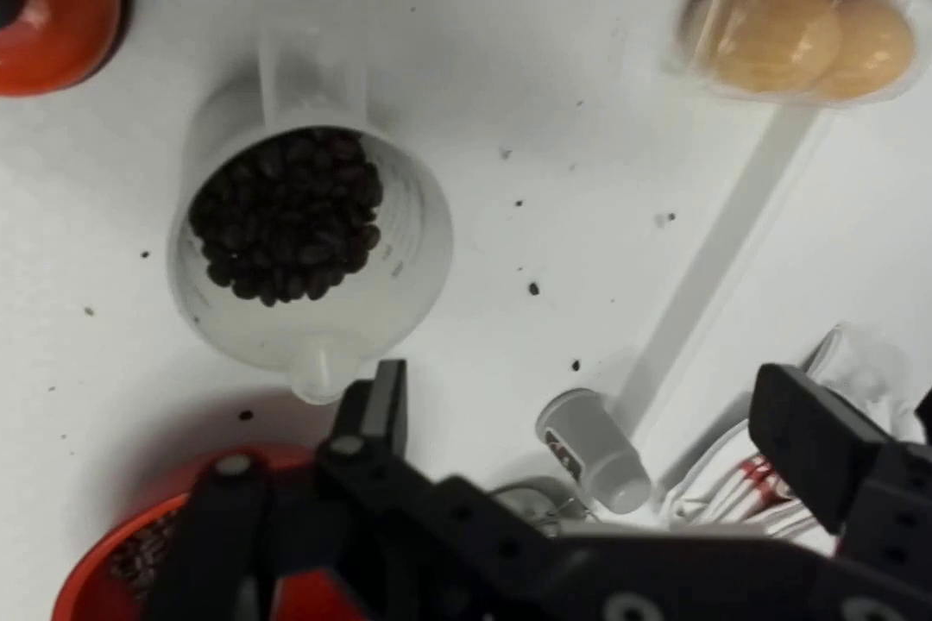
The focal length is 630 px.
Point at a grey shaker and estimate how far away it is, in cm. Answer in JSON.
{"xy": [594, 448], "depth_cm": 36.1}
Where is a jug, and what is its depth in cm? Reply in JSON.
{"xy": [415, 233], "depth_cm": 21.3}
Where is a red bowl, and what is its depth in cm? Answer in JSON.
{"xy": [82, 566], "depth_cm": 24.4}
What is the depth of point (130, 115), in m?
0.221
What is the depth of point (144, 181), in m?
0.233
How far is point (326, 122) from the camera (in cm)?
16.1
